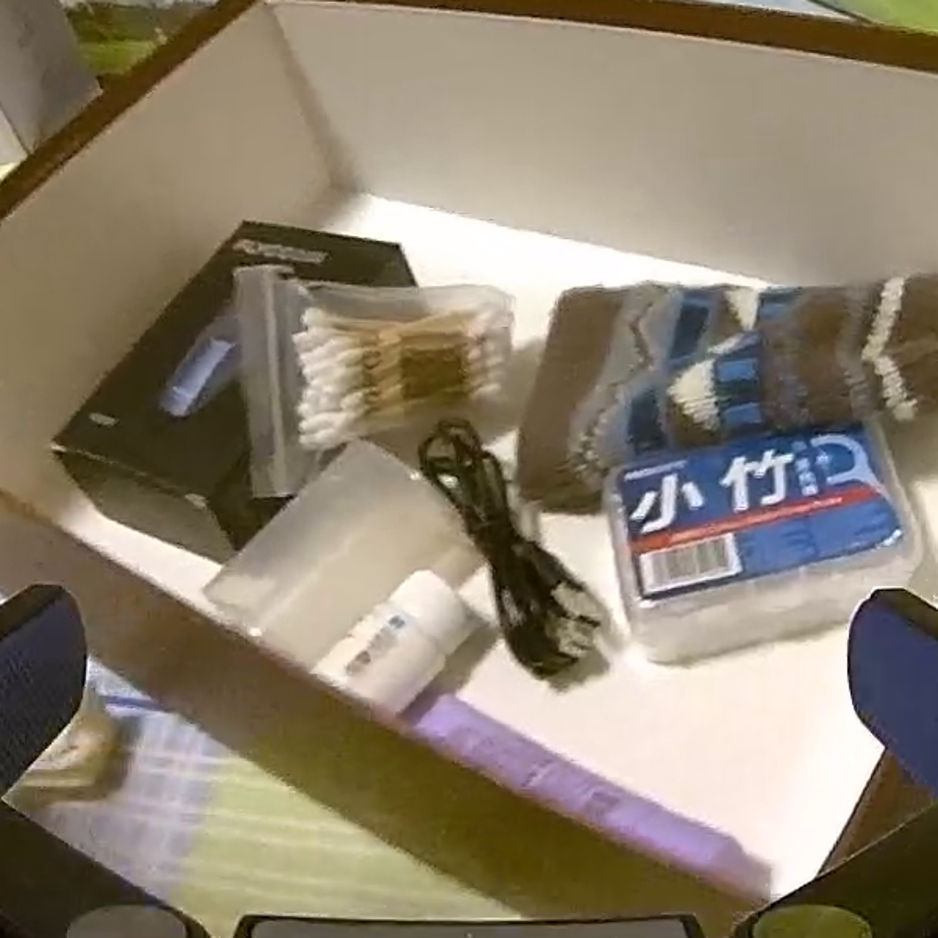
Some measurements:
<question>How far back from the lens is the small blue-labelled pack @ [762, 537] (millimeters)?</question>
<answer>~313 mm</answer>
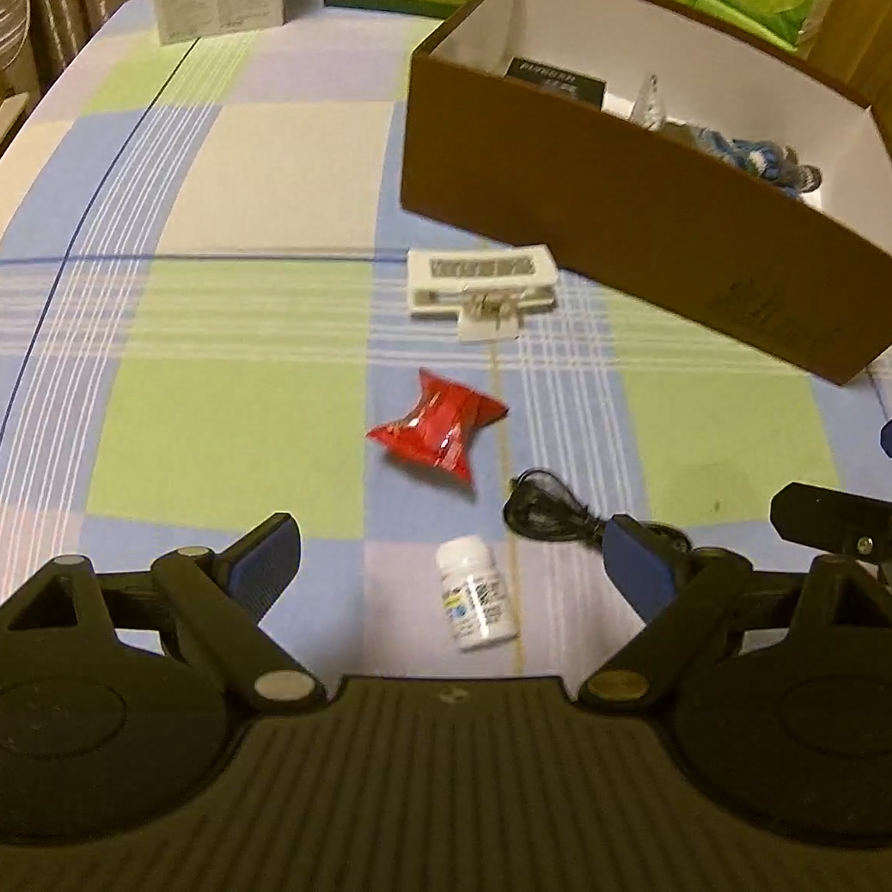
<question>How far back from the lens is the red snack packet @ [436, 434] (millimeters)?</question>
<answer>~257 mm</answer>
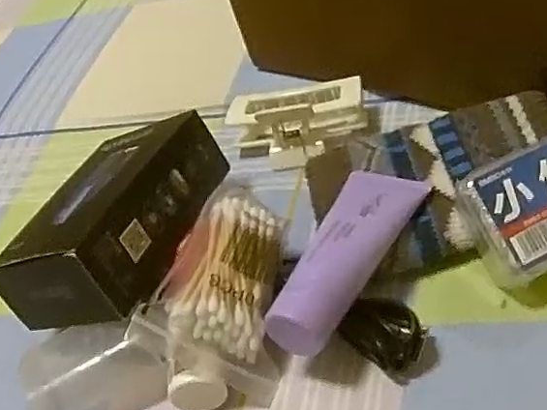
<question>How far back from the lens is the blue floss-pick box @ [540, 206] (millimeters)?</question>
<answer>~322 mm</answer>
